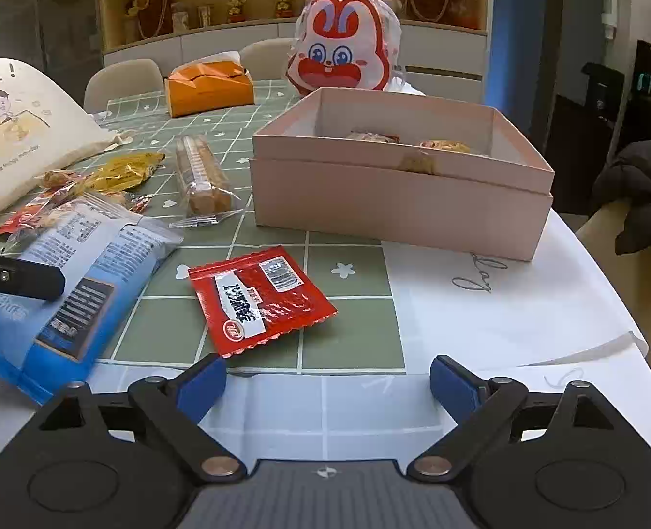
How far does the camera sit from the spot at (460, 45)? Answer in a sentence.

It's 46.4 inches away.

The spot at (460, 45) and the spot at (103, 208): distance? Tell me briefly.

Approximately 57.1 inches.

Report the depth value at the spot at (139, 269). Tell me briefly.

About 7.8 inches.

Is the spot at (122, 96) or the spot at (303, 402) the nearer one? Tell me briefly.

The spot at (303, 402), I think.

